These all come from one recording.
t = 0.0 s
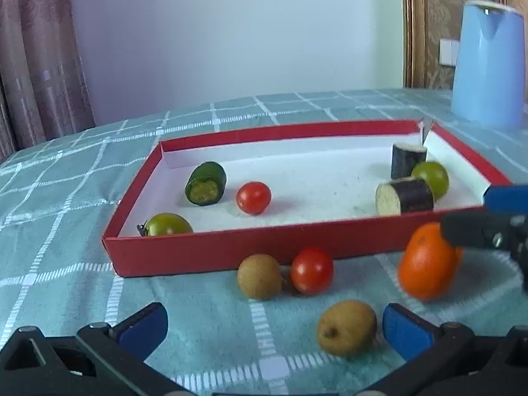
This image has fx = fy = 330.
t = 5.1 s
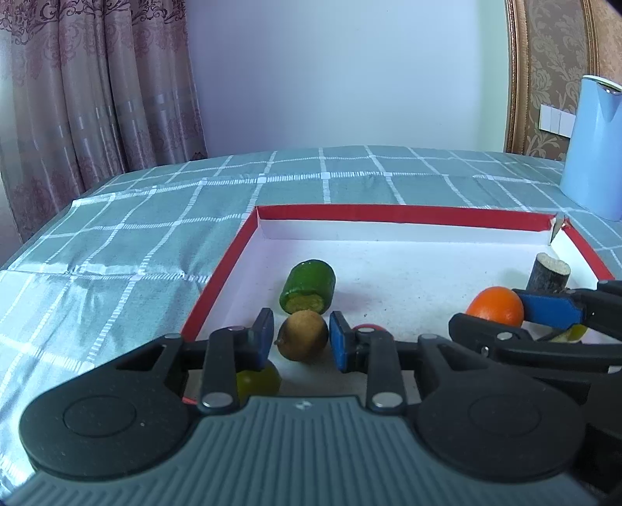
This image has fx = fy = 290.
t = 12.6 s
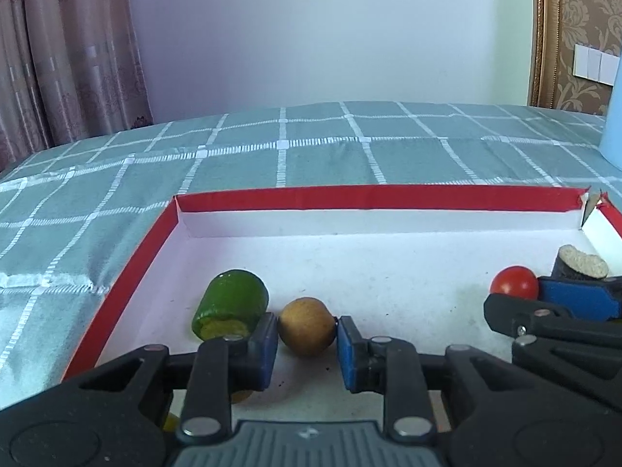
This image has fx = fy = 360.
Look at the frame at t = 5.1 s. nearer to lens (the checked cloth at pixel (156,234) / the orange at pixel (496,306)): The orange.
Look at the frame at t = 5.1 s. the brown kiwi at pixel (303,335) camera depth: 14 cm.
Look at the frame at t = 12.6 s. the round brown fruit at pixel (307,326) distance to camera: 14 cm.
